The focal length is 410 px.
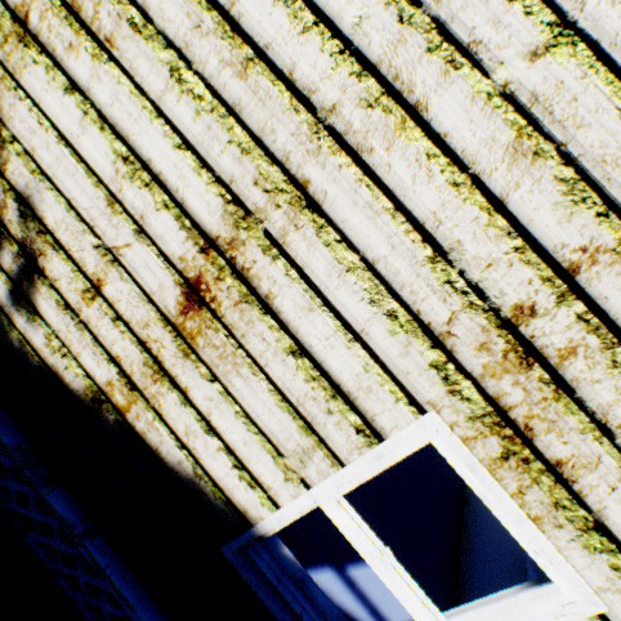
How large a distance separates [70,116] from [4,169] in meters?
0.62

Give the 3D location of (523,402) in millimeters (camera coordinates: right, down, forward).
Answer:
(826, 356, 1582)

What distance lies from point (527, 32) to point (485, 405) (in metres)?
1.31

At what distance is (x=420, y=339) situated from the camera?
1675mm

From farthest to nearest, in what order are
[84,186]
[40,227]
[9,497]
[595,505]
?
1. [9,497]
2. [40,227]
3. [84,186]
4. [595,505]

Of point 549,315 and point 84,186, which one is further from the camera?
point 84,186

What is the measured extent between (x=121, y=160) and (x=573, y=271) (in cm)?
203

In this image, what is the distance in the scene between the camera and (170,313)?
215cm

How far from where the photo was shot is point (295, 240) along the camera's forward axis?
5.83ft

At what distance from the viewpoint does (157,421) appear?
2.40 m

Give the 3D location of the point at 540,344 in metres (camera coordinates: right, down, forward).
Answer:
(0.85, 0.13, 1.50)

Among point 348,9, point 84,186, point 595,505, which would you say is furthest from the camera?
point 84,186

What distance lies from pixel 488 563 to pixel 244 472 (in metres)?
4.47

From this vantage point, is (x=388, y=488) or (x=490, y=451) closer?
(x=490, y=451)

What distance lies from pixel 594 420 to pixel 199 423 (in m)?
1.83

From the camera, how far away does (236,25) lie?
164 centimetres

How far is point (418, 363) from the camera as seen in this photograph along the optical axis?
171cm

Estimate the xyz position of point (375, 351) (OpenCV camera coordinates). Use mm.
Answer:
(281, 173, 1765)

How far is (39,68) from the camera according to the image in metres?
2.08

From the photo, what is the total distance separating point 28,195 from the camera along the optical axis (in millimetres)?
2332

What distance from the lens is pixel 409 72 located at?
144 cm

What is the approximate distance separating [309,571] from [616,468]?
3251mm

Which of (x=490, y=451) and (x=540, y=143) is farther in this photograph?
(x=490, y=451)
